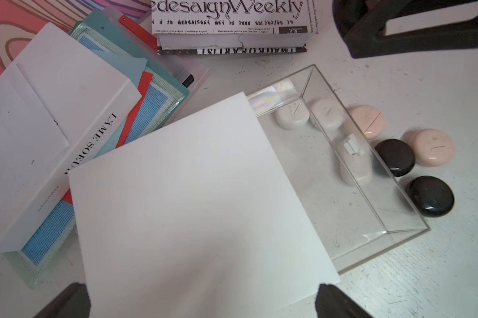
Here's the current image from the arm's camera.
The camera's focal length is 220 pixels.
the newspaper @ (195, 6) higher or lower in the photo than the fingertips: higher
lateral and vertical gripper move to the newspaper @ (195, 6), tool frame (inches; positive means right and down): -1.0, -5.8
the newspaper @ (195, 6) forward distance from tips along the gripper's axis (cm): 33.5
